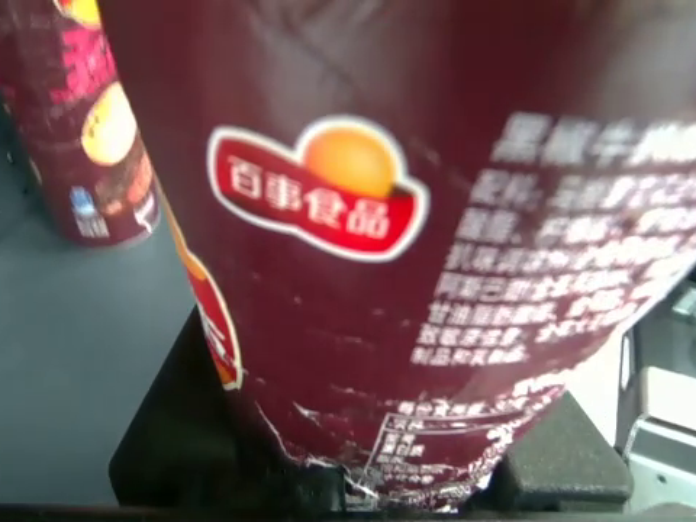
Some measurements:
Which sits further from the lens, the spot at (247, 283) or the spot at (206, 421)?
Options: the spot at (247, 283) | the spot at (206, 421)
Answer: the spot at (206, 421)
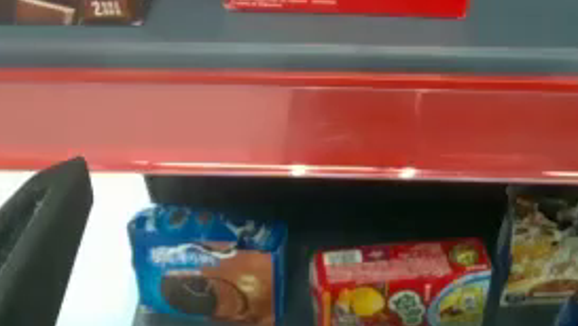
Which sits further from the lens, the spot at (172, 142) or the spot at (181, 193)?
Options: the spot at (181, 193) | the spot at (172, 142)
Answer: the spot at (181, 193)
